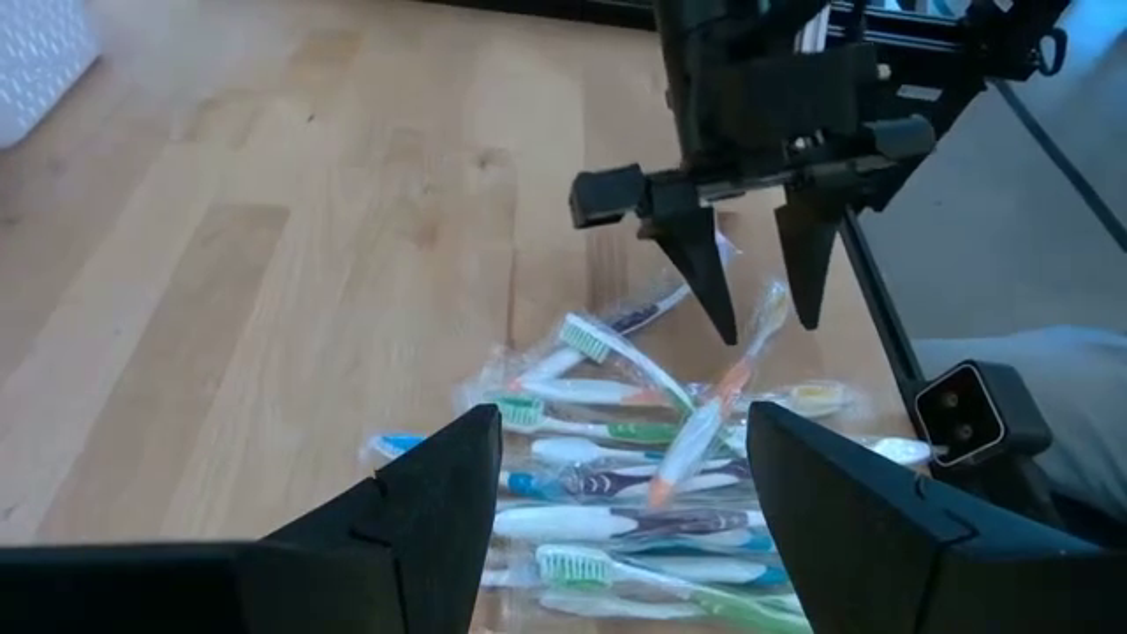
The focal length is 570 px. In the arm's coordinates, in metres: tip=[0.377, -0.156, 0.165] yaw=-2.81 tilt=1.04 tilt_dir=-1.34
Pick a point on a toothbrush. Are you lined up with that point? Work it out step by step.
Toothbrush: at (576, 566)
Going straight down, the gripper lands at: (529, 610)
Gap right in the image ~ 0.014 m
Gap up in the image ~ 0.011 m
Image right, in the arm's axes = (cos(yaw), sin(yaw)) = (cos(-2.81), sin(-2.81)) = (-0.946, -0.326)
Image up, in the arm's axes = (-sin(yaw), cos(yaw)) = (0.326, -0.946)
Move = gap right * image right + gap up * image up = 0.014 * (-0.946, -0.326) + 0.011 * (0.326, -0.946) = (-0.010, -0.015) m
Goal = tip + move = (0.377, -0.156) + (-0.010, -0.015) = (0.367, -0.171) m
Distance to move = sqrt((-0.010)**2 + (-0.015)**2) = 0.018 m
Lined up (within 0.02 m)? 0.018 < 0.02, so yes
